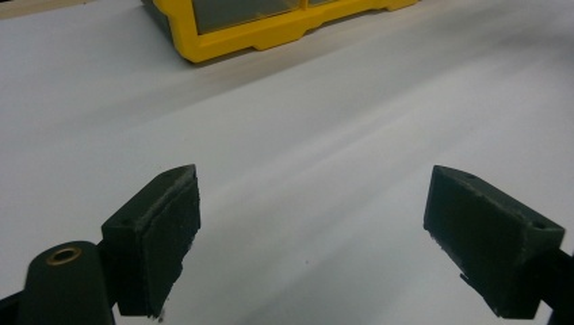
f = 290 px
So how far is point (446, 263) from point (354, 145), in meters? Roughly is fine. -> around 0.10 m
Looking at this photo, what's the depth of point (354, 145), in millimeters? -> around 237 mm
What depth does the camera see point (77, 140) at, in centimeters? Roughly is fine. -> around 22 cm
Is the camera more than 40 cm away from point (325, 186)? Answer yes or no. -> no
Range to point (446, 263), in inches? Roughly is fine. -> around 7 in
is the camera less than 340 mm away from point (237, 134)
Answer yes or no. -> yes
